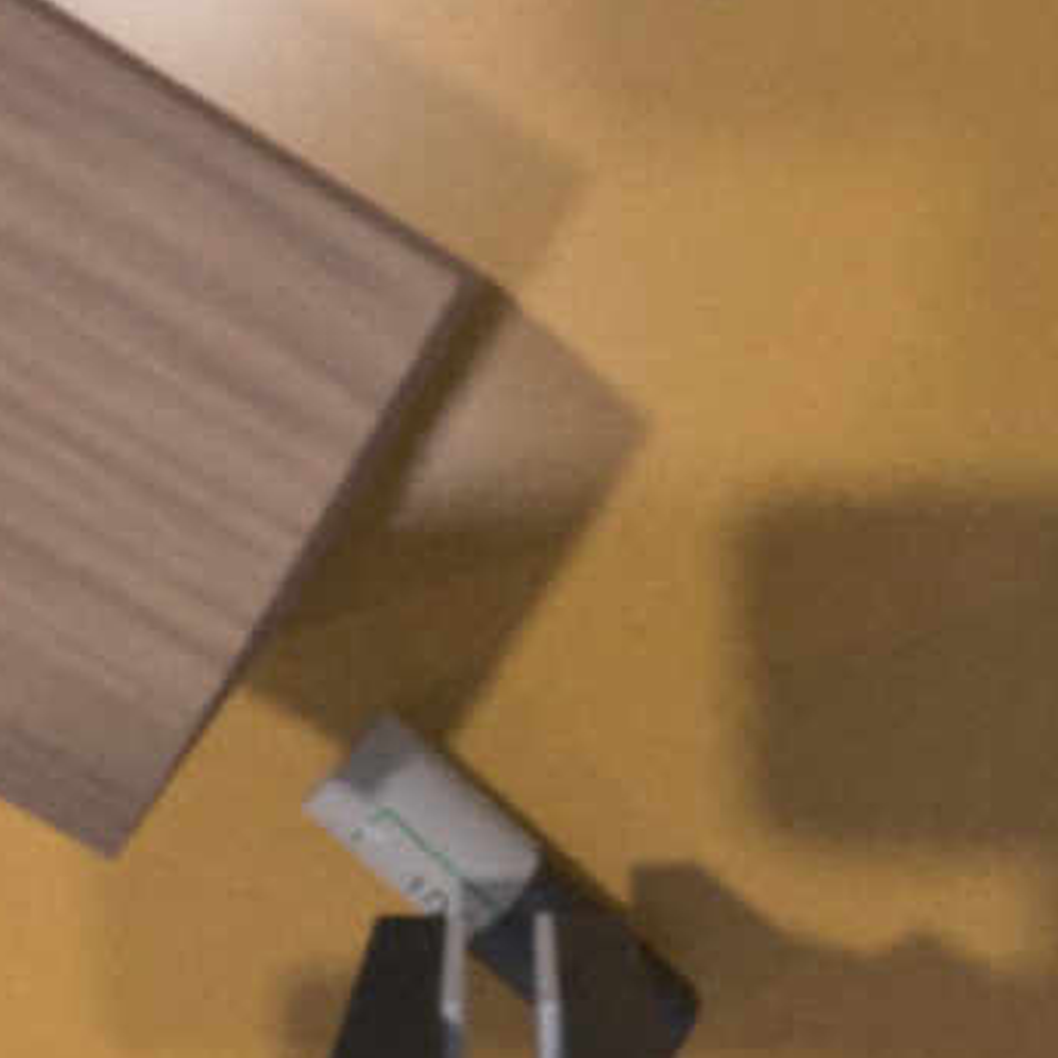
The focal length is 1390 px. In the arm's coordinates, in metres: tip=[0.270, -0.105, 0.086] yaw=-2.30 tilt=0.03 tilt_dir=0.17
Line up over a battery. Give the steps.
Battery: at (465, 859)
Going straight down, the gripper lands at: (505, 910)
Offset right in the image ≈ -0.004 m
Offset up in the image ≈ 0.006 m
Image right, in the arm's axes = (cos(yaw), sin(yaw)) = (cos(-2.30), sin(-2.30)) = (-0.666, -0.746)
Image up, in the arm's axes = (-sin(yaw), cos(yaw)) = (0.746, -0.666)
Move = offset right × image right + offset up × image up = -0.004 × (-0.666, -0.746) + 0.006 × (0.746, -0.666) = (0.007, -0.001) m
Target = tip + move = (0.270, -0.105) + (0.007, -0.001) = (0.277, -0.106) m
Distance to move = √(0.007² + (-0.001)²) = 0.007 m
Lined up already (within 0.02 m)? 0.007 < 0.02, so yes
